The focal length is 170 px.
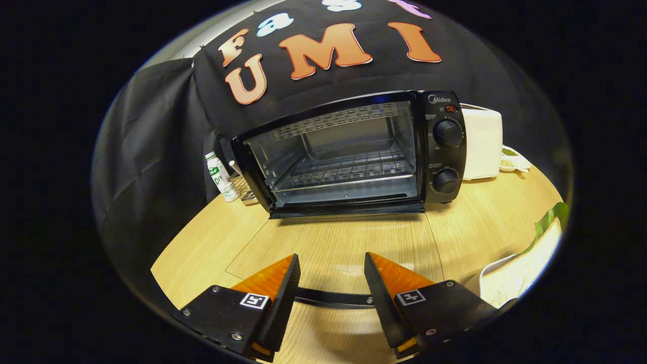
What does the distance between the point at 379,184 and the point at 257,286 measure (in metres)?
0.25

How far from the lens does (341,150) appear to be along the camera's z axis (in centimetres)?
43.2

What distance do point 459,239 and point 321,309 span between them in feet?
0.67

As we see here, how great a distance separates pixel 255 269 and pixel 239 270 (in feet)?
0.12

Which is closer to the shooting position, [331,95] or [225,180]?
[225,180]

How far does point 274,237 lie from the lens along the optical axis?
0.911ft

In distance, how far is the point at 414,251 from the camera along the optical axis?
182 millimetres

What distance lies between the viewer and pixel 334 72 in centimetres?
48.4

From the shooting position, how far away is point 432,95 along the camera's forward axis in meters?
0.12

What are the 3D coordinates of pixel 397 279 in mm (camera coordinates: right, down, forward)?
(47, 72, 92)

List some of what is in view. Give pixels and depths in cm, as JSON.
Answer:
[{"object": "toaster oven", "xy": [348, 151], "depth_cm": 42.5}]

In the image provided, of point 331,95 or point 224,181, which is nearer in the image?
point 224,181

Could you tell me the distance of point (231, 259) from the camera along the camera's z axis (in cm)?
24.6

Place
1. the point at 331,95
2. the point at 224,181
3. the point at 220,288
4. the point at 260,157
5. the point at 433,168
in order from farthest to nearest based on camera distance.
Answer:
the point at 331,95 → the point at 224,181 → the point at 260,157 → the point at 433,168 → the point at 220,288

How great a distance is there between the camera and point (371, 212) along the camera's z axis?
235mm

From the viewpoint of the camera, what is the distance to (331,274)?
18.9 centimetres

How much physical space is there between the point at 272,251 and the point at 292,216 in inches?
3.14

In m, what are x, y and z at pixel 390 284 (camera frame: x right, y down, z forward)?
(0.041, 0.072, 0.086)
